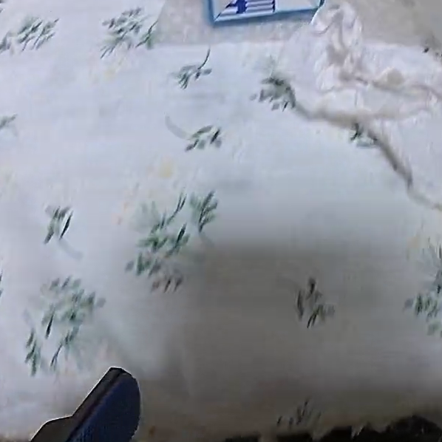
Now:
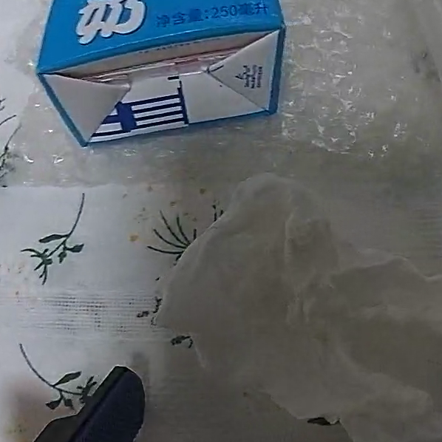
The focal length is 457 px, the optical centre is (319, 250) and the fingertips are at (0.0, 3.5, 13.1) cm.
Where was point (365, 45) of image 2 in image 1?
out of view
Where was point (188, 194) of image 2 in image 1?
[275, 46]
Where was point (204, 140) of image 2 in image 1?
[280, 25]
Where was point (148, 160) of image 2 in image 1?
[249, 31]
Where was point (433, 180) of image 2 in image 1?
[412, 44]
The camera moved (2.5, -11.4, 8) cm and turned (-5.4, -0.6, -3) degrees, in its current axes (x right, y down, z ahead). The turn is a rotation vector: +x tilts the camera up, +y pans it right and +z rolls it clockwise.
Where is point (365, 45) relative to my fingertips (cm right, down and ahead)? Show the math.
Same point in image 1: out of view, so can't triangulate
Depth by eye ≈ 16.2 cm
Right of the camera ≈ 1.8 cm
Down from the camera ≈ -7.8 cm
Offset = (right, down, depth) - fingertips = (1.8, -7.8, 16.2) - (0.0, 3.5, 13.1) = (1.8, -11.3, 3.1) cm
Would the fingertips close on that exact spot? no
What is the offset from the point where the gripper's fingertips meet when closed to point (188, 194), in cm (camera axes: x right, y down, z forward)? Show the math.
Same point in image 1: (275, 46)
Lens distortion: too large to triangulate
Depth by eye ≈ 13.7 cm
Right of the camera ≈ -4.1 cm
Down from the camera ≈ -1.7 cm
Offset = (right, down, depth) - fingertips = (-4.1, -1.7, 13.7) - (0.0, 3.5, 13.1) = (-4.1, -5.2, 0.6) cm
Would the fingertips close on that exact spot? no
